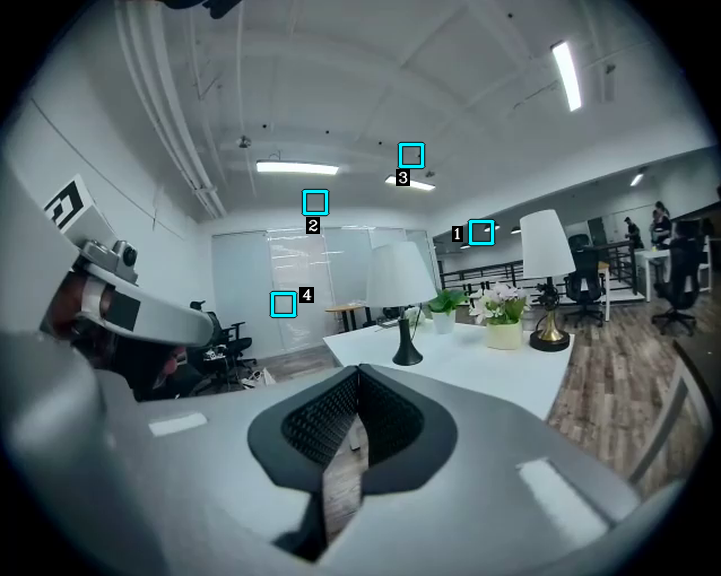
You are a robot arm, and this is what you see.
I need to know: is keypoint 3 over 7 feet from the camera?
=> Yep
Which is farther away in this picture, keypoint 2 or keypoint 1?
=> Keypoint 1
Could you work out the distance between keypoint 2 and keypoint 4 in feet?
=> Approximately 7.2 feet
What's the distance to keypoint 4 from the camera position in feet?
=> Approximately 9.5 feet
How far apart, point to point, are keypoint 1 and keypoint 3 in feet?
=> Approximately 9.4 feet
